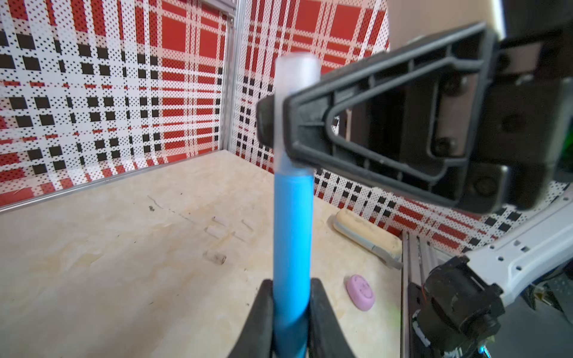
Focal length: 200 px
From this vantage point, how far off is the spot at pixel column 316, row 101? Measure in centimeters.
5.8 cm.
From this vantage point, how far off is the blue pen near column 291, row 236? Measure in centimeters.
6.4 cm.
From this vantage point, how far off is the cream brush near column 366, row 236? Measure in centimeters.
50.6 cm.
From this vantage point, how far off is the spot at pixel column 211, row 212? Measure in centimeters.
49.7 cm.
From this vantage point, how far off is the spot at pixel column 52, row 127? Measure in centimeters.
42.4 cm.
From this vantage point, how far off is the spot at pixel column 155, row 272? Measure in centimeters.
34.2 cm.
